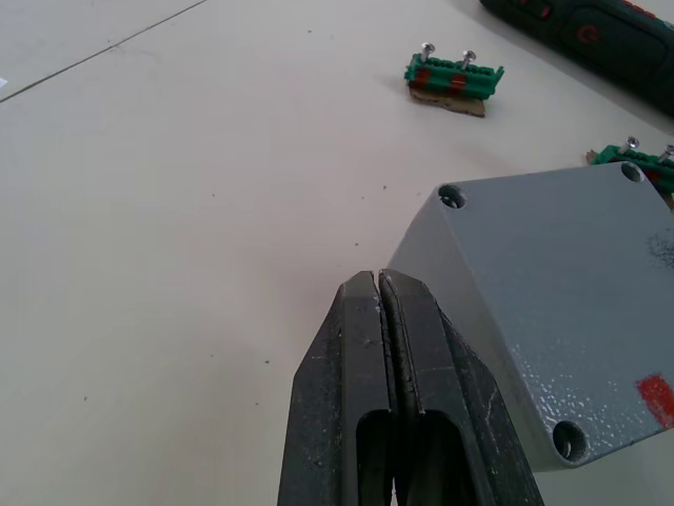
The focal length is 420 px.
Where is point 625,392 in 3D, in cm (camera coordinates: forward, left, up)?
(8.8, -6.2, -3.0)

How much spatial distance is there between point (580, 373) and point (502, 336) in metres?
0.019

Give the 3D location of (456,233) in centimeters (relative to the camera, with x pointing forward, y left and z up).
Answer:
(9.9, -2.8, 0.5)

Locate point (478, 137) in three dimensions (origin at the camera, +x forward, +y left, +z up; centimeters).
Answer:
(20.3, -6.9, 5.6)

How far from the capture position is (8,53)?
171mm

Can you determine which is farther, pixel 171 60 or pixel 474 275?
pixel 171 60

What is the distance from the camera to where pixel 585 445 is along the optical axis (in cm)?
8.1

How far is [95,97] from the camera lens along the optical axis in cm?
16.8

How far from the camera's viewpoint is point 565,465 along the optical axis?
80 mm

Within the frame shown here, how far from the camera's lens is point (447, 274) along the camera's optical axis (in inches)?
4.05

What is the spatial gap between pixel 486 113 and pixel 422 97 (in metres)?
0.036

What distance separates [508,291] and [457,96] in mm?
149

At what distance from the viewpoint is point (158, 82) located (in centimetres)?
17.9

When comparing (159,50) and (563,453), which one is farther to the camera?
(159,50)

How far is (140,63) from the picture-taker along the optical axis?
183 mm

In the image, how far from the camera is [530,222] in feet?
0.350

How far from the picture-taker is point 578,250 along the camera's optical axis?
0.105m

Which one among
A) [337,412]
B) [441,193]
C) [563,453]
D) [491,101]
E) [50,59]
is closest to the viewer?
[337,412]

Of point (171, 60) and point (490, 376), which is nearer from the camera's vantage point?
point (490, 376)

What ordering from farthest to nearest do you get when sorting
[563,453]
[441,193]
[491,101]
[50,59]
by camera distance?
[491,101], [50,59], [441,193], [563,453]

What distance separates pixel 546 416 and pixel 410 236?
0.182 feet

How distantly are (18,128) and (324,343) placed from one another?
0.520 ft

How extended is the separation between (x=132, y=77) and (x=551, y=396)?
0.635ft
